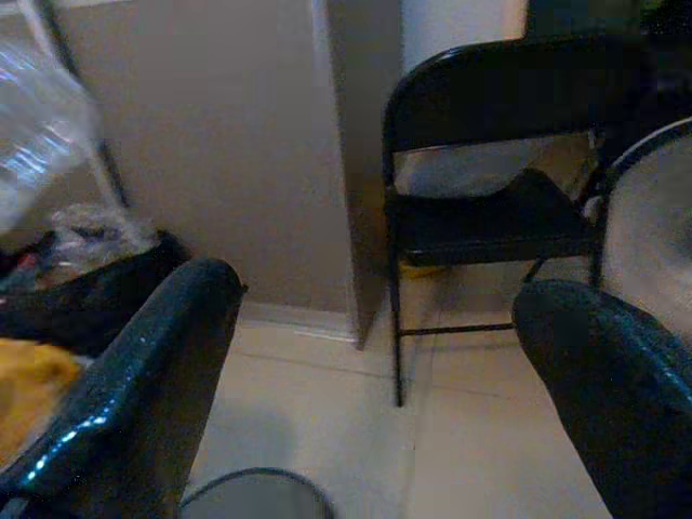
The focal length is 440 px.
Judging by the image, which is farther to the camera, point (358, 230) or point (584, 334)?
point (358, 230)

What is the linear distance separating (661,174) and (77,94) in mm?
922

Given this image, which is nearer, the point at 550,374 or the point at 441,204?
the point at 550,374

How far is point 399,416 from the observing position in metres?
0.93

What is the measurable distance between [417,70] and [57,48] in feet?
2.58

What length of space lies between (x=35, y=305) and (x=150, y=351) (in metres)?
1.01

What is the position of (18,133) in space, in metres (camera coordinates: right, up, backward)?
(-0.193, 0.072, -0.256)

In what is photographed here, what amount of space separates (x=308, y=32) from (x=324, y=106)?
4.98 inches

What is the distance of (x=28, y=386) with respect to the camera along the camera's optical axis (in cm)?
42.3

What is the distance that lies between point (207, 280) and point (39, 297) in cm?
99.5

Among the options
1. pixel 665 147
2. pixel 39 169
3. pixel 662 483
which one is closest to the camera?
pixel 662 483

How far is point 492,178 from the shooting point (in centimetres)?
88.9

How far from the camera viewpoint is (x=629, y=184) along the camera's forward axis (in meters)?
0.82

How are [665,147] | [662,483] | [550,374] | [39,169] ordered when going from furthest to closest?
[665,147] → [39,169] → [550,374] → [662,483]

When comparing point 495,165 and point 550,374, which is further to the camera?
point 495,165

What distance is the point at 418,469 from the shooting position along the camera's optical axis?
0.84m

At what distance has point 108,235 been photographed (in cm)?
102.0

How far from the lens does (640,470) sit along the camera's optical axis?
0.217 feet

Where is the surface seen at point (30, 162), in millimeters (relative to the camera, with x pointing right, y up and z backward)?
(-188, 55, -260)

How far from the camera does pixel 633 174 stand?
2.676ft

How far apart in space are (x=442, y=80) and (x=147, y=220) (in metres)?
0.80

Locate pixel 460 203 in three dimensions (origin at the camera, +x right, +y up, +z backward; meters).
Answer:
(0.238, 0.108, -0.920)

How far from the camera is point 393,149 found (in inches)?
29.70
